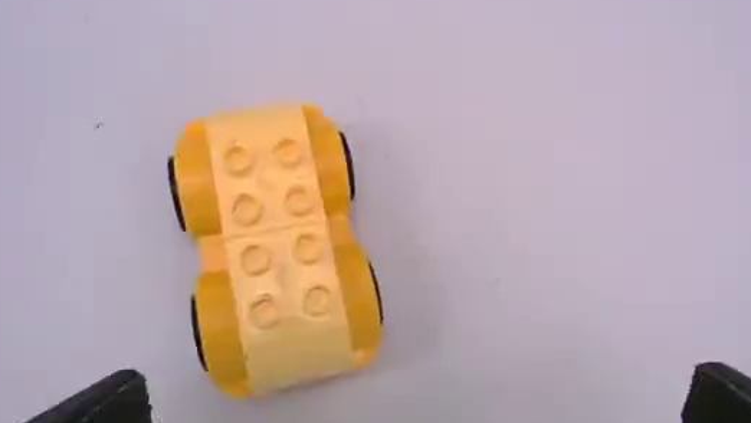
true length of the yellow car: 8.9 centimetres.
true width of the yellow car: 5.0 centimetres.
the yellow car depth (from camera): 17.0 centimetres.
